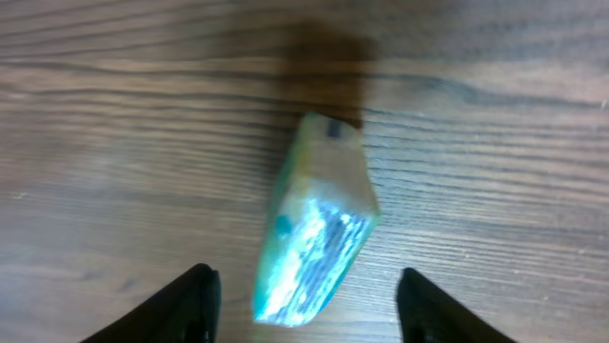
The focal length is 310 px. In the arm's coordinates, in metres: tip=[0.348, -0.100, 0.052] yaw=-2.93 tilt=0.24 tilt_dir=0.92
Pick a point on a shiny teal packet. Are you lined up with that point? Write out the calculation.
Shiny teal packet: at (314, 224)
Going straight down, the gripper lands at: (305, 267)
Error right in the picture ≈ 0.001 m
Error up in the picture ≈ 0.016 m
Picture right, in the arm's axes = (cos(yaw), sin(yaw)) = (cos(-2.93), sin(-2.93)) = (-0.978, -0.210)
Picture up, in the arm's axes = (-sin(yaw), cos(yaw)) = (0.210, -0.978)
Move = error right × picture right + error up × picture up = 0.001 × (-0.978, -0.210) + 0.016 × (0.210, -0.978) = (0.002, -0.016) m
Target = tip + move = (0.348, -0.100) + (0.002, -0.016) = (0.350, -0.116) m
Length of the move = √(0.002² + (-0.016)²) = 0.016 m
Lined up (within 0.02 m)? 0.016 < 0.02, so yes
